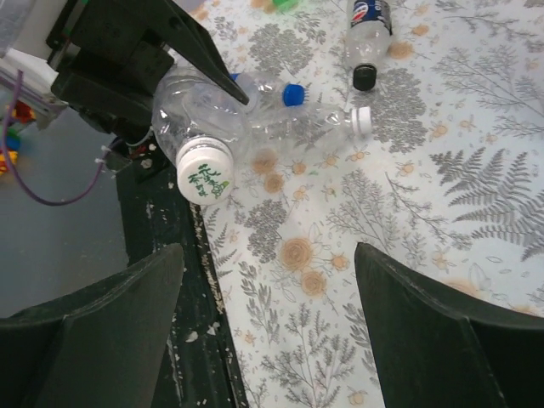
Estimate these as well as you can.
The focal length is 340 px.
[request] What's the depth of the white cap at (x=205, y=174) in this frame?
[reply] 16.7 cm
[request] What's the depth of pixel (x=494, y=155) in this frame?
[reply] 34.8 cm
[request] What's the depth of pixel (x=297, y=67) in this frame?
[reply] 51.8 cm
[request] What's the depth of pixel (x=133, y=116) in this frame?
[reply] 25.4 cm
